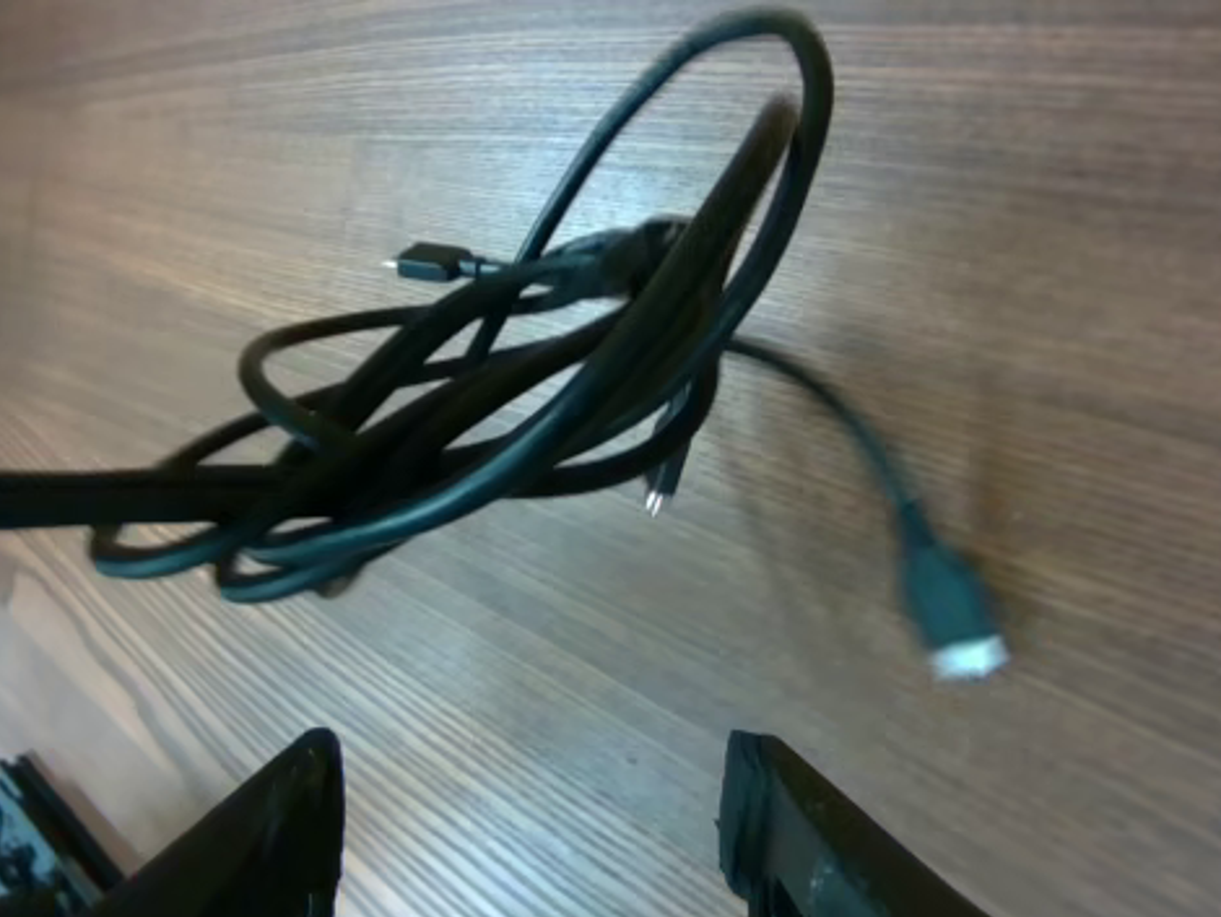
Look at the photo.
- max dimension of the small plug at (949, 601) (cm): 5.1
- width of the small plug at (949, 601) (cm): 2.1
